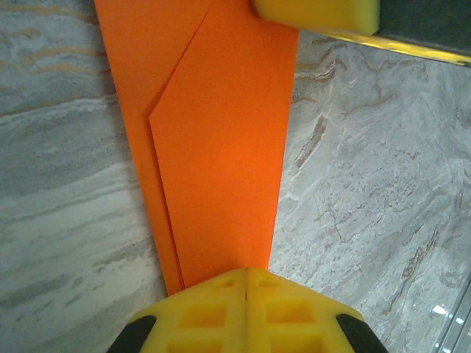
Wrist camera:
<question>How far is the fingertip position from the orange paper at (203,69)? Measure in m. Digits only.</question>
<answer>0.067</answer>
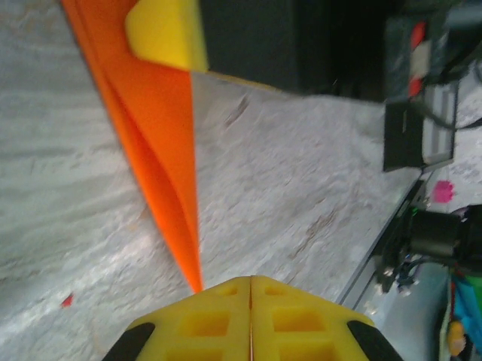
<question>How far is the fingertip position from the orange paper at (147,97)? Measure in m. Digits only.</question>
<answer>0.088</answer>
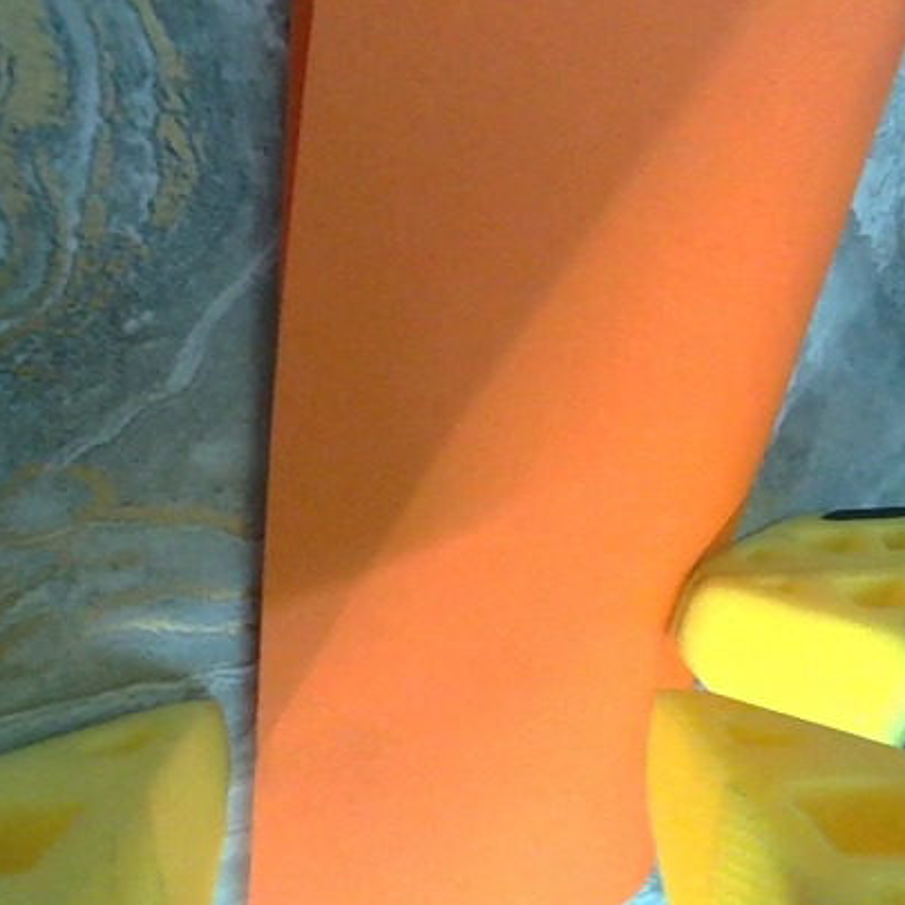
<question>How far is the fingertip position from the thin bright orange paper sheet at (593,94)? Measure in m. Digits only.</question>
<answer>0.071</answer>
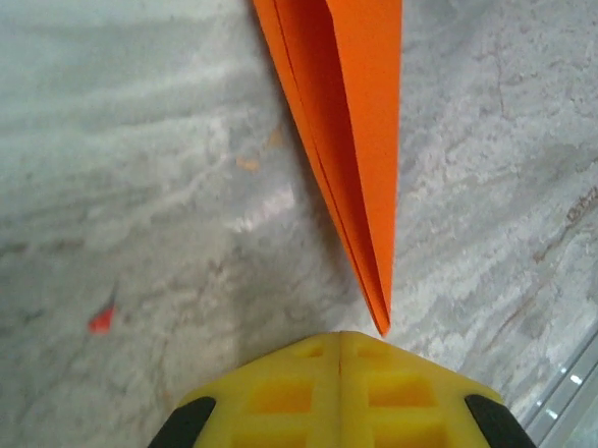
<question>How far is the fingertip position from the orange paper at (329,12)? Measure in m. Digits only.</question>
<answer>0.073</answer>
